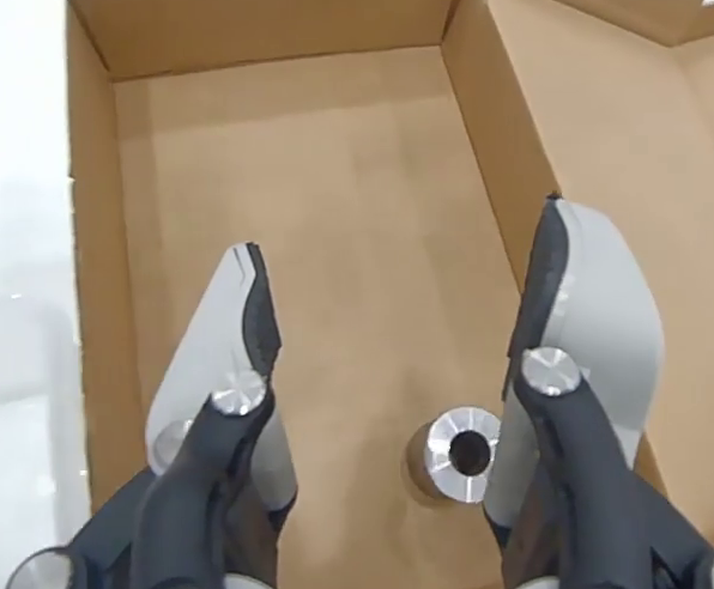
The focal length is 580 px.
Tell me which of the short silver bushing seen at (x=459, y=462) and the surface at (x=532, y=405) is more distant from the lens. The short silver bushing seen at (x=459, y=462)
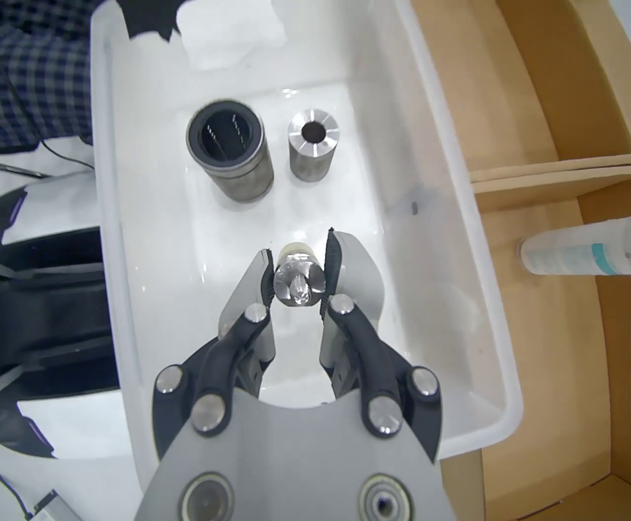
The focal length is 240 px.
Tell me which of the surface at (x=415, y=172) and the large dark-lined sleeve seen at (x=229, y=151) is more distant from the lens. The large dark-lined sleeve seen at (x=229, y=151)
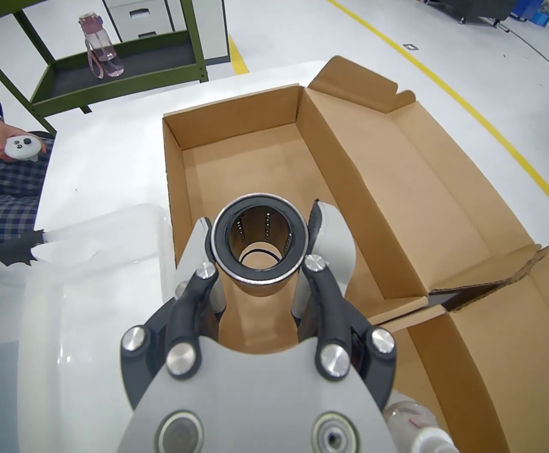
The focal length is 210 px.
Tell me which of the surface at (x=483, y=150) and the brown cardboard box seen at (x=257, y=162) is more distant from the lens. The surface at (x=483, y=150)
